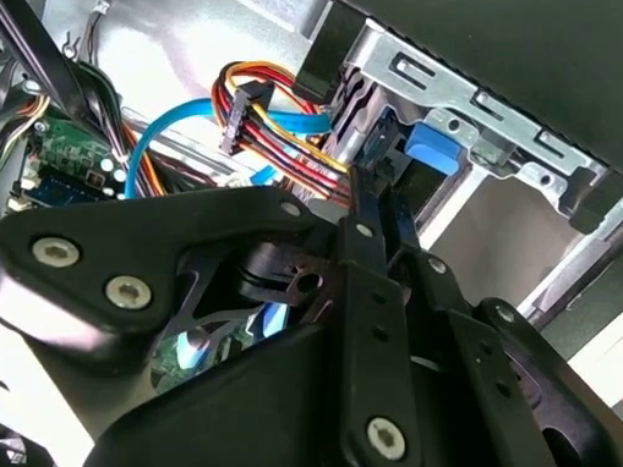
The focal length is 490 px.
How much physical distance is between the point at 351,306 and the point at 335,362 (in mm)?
13

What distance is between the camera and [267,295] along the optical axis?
11.3 centimetres

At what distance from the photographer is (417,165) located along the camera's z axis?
155 mm

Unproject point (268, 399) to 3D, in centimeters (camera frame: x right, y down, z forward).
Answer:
(-0.6, 2.4, 7.0)

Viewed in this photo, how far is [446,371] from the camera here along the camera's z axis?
0.091m

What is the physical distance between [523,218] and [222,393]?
0.616 ft

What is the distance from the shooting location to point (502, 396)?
0.263 feet

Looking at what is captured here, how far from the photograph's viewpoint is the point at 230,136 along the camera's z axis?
15.3 centimetres

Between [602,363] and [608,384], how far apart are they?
1.14 inches

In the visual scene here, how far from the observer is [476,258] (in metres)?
0.246

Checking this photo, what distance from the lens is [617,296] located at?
152mm

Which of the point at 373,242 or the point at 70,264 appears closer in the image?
the point at 70,264

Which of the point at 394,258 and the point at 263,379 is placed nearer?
the point at 263,379

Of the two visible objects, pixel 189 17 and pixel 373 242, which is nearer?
pixel 373 242

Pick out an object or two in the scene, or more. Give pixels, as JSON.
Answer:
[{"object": "light-blue cable", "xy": [157, 125]}]

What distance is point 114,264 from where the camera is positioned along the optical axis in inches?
2.99

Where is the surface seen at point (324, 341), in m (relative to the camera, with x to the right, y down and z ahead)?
(0.002, 0.019, 0.085)

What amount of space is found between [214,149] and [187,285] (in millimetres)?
234
